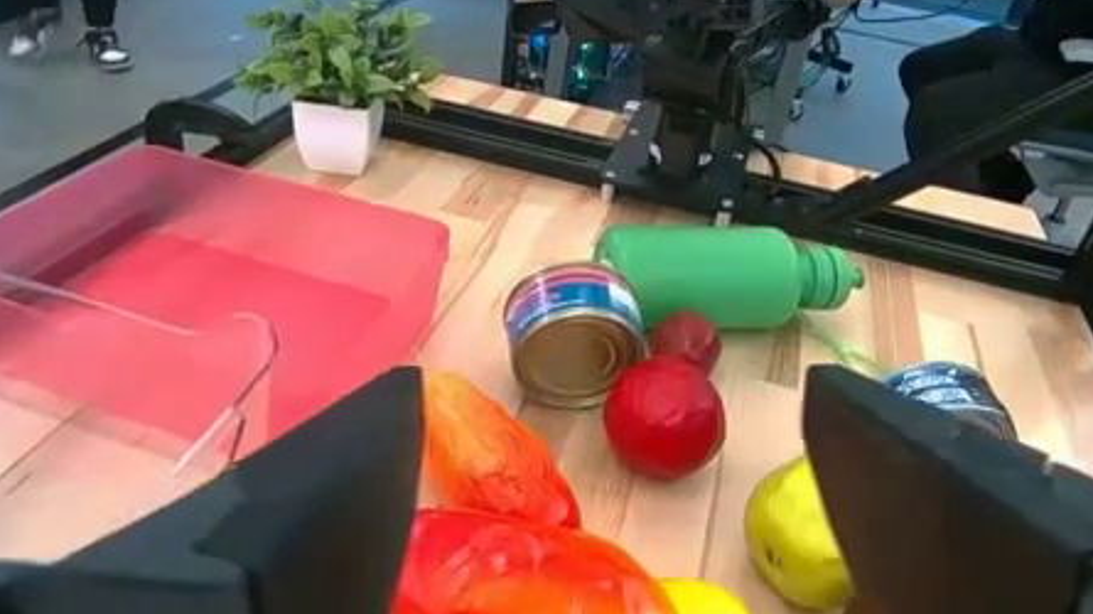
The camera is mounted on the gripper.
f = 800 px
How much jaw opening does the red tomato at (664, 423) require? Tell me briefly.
I'd put it at 0.064 m.
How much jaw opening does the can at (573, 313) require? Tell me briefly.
I'd put it at 0.075 m.
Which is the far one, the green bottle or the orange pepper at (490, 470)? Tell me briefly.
The more distant is the green bottle.
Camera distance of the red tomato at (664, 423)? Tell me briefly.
That's 0.422 m.
